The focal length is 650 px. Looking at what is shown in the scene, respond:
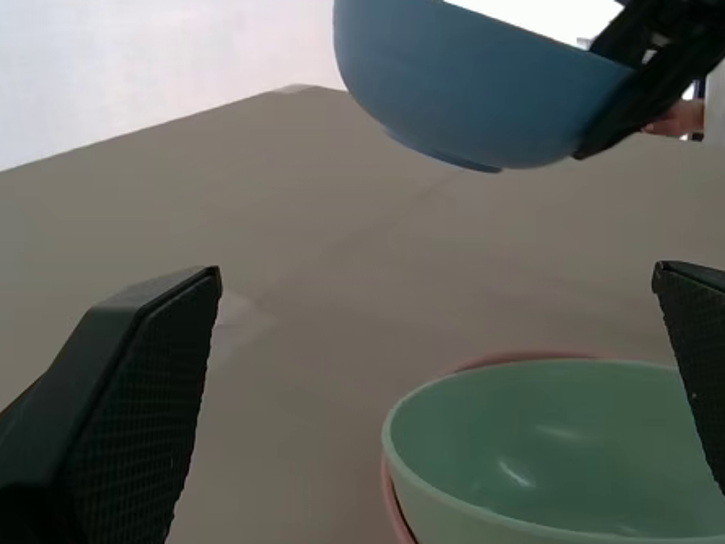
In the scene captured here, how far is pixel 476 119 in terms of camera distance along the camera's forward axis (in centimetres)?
23.4

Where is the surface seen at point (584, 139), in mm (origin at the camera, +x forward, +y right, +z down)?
(243, 86, -51)

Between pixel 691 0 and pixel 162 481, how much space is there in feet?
0.82

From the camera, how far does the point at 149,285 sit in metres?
0.09

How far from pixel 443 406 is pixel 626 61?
15.6 centimetres

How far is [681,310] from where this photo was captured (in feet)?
0.31

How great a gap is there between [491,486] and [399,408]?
0.05 metres

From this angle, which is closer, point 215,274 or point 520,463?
point 215,274

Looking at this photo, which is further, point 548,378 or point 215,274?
point 548,378

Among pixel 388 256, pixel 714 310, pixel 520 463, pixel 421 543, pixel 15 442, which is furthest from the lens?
pixel 388 256

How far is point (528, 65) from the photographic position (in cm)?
21.7

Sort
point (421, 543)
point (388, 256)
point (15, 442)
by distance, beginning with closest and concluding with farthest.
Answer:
point (15, 442) → point (421, 543) → point (388, 256)

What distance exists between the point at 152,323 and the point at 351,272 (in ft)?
1.20

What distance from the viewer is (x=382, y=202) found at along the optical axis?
54.6cm

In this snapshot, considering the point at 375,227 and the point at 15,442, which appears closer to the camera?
the point at 15,442

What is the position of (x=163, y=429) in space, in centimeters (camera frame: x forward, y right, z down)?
(7.8, -2.4, 1.9)

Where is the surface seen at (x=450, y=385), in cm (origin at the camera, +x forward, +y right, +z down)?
(26.0, 3.5, 4.5)

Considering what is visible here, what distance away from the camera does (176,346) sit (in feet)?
0.27

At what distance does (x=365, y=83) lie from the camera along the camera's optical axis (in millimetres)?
249

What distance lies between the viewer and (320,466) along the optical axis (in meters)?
0.28

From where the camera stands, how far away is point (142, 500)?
7.3 cm

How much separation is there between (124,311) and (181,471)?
0.89 inches
